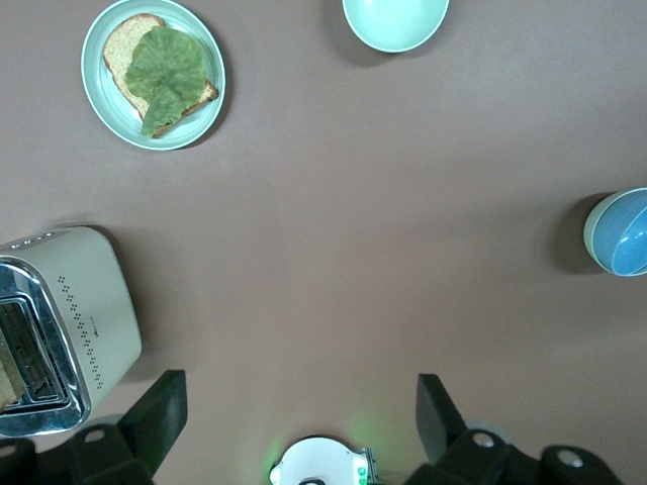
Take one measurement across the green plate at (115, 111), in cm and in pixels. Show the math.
Actual span ≈ 19.9 cm
Edge pixels: (82, 75), (224, 75)
Span in the image = 224 - 82 = 142 px
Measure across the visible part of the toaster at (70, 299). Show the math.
Actual span ≈ 27.8 cm
Edge pixels: (70, 227), (70, 428)
Span in the image = 428 - 227 = 201 px
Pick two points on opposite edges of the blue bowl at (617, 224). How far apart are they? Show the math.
Actual span ≈ 11.7 cm
Edge pixels: (615, 194), (615, 274)
Span in the image = 274 - 194 = 80 px
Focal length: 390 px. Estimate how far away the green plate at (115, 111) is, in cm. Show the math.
Depth = focal length * actual span / span in the image = 390 * 19.9 / 142 = 54.7 cm
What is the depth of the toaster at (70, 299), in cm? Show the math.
Depth = focal length * actual span / span in the image = 390 * 27.8 / 201 = 53.9 cm
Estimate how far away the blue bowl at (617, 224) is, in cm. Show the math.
Depth = focal length * actual span / span in the image = 390 * 11.7 / 80 = 57.0 cm
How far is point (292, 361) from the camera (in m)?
0.691
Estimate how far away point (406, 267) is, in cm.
64.2
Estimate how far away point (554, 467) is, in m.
0.093
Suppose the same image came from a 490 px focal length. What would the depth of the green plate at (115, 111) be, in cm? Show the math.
Depth = focal length * actual span / span in the image = 490 * 19.9 / 142 = 68.7 cm
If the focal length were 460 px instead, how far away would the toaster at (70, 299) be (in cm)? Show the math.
Depth = focal length * actual span / span in the image = 460 * 27.8 / 201 = 63.6 cm
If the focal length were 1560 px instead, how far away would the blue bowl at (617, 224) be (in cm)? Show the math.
Depth = focal length * actual span / span in the image = 1560 * 11.7 / 80 = 228.2 cm
